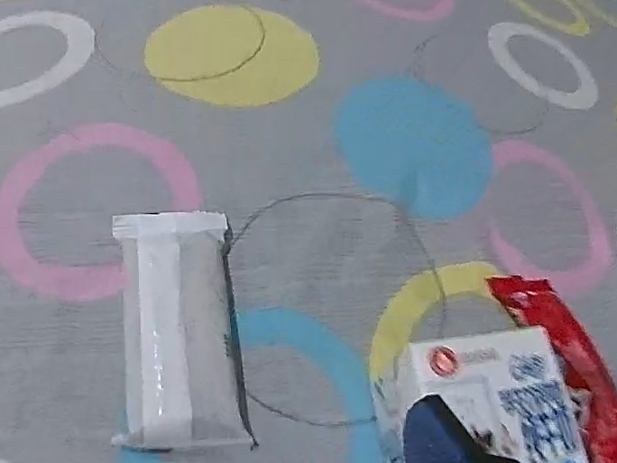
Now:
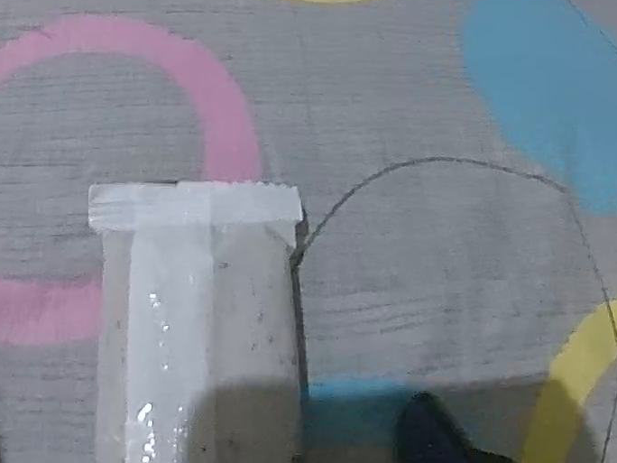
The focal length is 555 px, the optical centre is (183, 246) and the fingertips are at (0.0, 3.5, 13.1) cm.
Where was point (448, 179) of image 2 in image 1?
[318, 205]
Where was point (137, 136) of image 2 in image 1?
[135, 192]
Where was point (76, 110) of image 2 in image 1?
[98, 179]
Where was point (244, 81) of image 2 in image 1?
[194, 160]
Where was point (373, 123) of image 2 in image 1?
[271, 177]
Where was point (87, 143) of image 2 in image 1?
[107, 197]
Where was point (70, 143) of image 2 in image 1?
[97, 197]
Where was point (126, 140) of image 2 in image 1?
[129, 194]
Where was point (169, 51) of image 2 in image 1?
[149, 145]
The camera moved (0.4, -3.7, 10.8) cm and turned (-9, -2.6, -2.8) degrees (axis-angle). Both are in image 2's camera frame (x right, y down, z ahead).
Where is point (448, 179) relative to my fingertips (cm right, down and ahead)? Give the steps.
Same point in image 1: (318, 205)
Lens distortion: too large to triangulate
Depth ≈ 14.0 cm
Right of the camera ≈ 7.3 cm
Down from the camera ≈ -1.9 cm
Offset = (right, down, depth) − fingertips = (7.3, -1.9, 14.0) − (0.0, 3.5, 13.1) = (7.3, -5.4, 0.9) cm
If I closed now, would that point be between the fingertips? no
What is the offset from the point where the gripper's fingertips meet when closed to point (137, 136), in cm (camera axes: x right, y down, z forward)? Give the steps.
Same point in image 1: (135, 192)
Lens distortion: too large to triangulate
Depth ≈ 14.4 cm
Right of the camera = (x − centre x) × depth / focal length = (137 − 183) × 14.4 / 555 = -1.2 cm
Down from the camera = (y − centre y) × depth / focal length = (136 − 246) × 14.4 / 555 = -2.9 cm
Offset = (right, down, depth) − fingertips = (-1.2, -2.9, 14.4) − (0.0, 3.5, 13.1) = (-1.2, -6.4, 1.3) cm
If I closed now, would that point be between the fingertips? no
